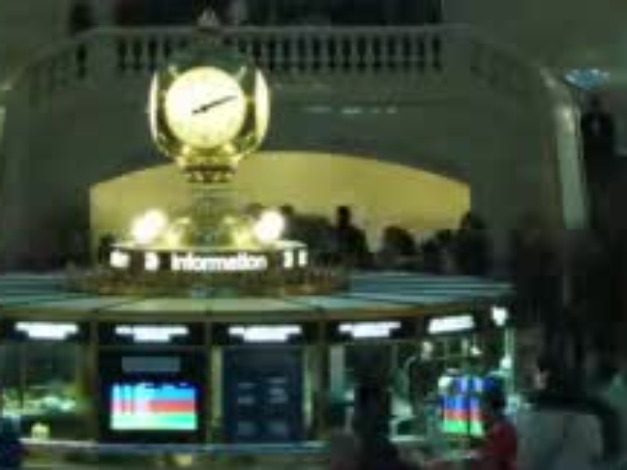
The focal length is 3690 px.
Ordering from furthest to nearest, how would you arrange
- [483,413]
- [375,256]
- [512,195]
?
[512,195] > [375,256] > [483,413]

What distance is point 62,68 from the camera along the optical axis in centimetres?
3230

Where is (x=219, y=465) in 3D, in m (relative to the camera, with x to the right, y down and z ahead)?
(-0.42, 1.03, 16.52)

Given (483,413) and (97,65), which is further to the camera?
(97,65)

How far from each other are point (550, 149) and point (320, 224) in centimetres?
203

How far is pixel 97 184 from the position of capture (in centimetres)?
3273

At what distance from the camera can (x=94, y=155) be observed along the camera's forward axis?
32291 mm

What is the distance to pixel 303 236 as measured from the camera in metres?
30.4

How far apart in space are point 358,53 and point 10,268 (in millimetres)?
5280

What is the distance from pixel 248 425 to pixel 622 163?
15249 mm

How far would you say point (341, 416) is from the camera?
55.1 feet

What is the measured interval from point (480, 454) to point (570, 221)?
1369 cm

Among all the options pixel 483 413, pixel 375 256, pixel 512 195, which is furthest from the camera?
pixel 512 195

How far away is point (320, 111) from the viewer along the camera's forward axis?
32.6 meters

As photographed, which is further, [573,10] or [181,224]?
[573,10]

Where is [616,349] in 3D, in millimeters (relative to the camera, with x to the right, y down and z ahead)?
(1671, 631, 20440)

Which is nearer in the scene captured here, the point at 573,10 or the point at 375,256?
the point at 375,256

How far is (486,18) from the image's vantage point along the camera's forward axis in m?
35.6

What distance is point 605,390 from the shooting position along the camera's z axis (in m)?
18.4

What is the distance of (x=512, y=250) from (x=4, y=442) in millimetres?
12148

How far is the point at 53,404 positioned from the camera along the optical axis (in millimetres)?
16955

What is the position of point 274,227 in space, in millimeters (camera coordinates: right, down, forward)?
(-194, -36, 18287)

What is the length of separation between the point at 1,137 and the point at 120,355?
47.3 ft
